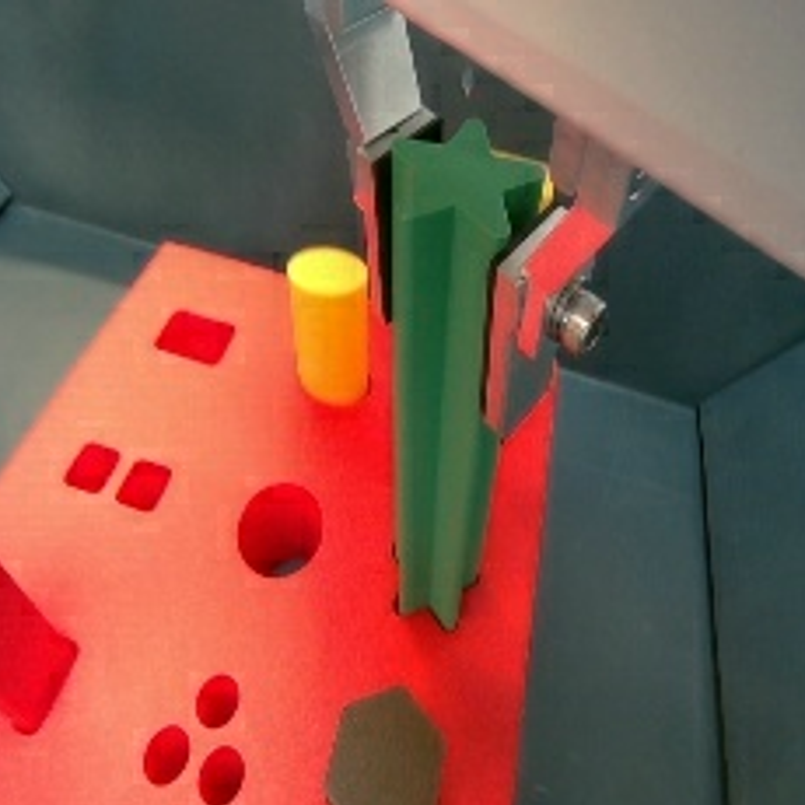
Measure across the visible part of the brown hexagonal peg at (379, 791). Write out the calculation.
Physical span ~ 2.9 cm
Opposite edges: (327, 791), (439, 791)
Span in pixels = 439 - 327 = 112 px
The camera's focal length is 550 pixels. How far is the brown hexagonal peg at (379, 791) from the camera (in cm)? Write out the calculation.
Distance from the camera = focal length * physical span / span in pixels = 550 * 2.9 / 112 = 14.2 cm
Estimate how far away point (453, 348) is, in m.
0.14
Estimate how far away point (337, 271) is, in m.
0.24
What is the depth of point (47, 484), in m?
0.23
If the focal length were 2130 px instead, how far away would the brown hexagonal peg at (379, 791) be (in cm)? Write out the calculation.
Distance from the camera = focal length * physical span / span in pixels = 2130 * 2.9 / 112 = 55.2 cm
